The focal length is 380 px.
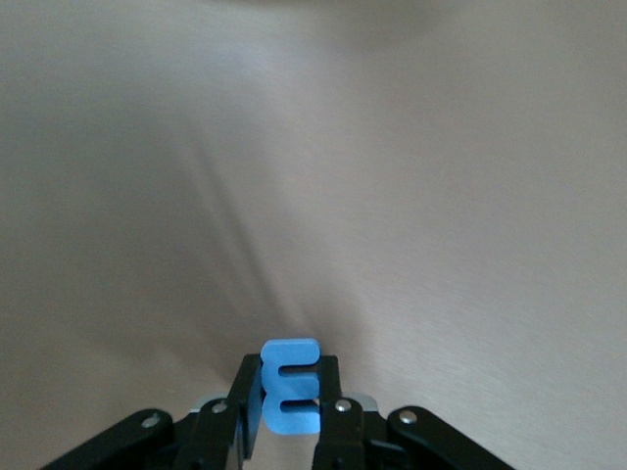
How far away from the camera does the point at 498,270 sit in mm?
165

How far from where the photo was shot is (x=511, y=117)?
6.69 inches

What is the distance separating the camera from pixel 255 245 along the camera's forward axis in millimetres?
163

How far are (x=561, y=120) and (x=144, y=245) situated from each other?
0.19m

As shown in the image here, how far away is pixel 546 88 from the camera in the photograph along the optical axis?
17.1 cm

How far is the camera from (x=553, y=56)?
0.17 metres

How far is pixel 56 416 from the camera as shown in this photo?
0.16 meters

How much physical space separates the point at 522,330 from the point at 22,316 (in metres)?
0.21

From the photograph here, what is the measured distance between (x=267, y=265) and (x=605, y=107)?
0.554 feet

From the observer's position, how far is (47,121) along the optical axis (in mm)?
164

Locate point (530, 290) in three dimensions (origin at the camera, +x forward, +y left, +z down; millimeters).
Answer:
(165, -94, 24)

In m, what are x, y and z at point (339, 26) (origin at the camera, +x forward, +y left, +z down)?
(0.171, -0.011, -0.095)

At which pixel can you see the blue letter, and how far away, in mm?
(291, 397), 151 mm

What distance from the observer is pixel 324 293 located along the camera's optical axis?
0.16 m

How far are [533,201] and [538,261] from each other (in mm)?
27
